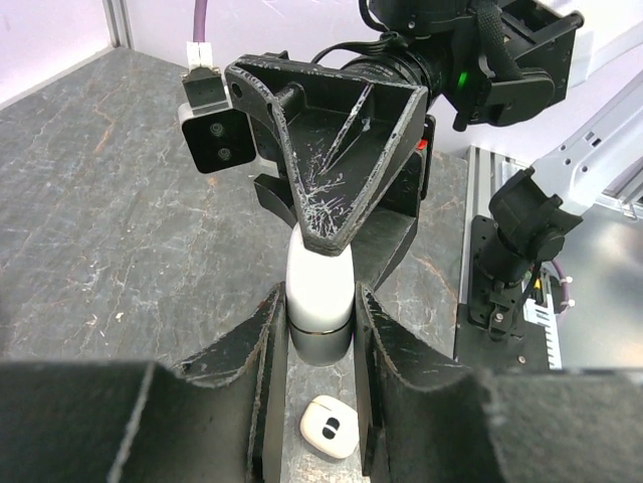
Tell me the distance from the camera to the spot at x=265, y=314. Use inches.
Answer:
~4.4 inches
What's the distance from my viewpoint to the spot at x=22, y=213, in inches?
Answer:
~18.1 inches
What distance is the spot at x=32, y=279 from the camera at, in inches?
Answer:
~16.1 inches
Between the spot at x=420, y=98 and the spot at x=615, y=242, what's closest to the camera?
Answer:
the spot at x=420, y=98
